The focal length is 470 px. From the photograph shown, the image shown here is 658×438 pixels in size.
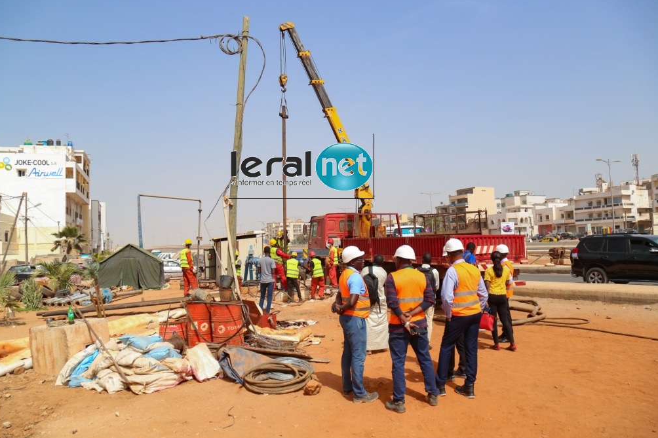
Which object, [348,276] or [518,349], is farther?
[518,349]

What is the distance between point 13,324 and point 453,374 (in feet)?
39.1

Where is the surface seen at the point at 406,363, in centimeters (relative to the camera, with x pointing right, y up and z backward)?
(118, -220, -711)

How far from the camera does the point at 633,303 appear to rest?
433 inches

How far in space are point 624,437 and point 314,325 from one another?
7.08m

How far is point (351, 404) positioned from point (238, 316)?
3059 mm

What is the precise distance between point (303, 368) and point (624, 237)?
1161 cm

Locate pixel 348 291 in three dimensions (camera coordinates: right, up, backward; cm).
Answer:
(22, -84, -541)

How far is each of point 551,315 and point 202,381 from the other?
7713mm

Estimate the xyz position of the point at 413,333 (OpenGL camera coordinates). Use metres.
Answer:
(0.91, -1.24, -5.07)

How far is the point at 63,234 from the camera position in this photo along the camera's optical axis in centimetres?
4444

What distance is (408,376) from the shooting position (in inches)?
253

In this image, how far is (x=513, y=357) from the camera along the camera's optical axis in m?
7.15

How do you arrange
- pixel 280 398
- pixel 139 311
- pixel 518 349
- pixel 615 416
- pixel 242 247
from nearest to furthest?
pixel 615 416, pixel 280 398, pixel 518 349, pixel 139 311, pixel 242 247

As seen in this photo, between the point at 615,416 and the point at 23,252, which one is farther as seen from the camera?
the point at 23,252

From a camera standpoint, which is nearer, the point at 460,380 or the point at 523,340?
the point at 460,380

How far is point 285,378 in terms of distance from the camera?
6124 mm

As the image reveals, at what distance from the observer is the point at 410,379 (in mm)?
6254

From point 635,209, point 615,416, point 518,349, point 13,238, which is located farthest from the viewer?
point 635,209

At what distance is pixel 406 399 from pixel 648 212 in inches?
3317

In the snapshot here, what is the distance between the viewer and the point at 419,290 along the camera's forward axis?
512 cm

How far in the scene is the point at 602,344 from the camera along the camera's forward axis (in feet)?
25.1

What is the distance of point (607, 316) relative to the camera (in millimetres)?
10021
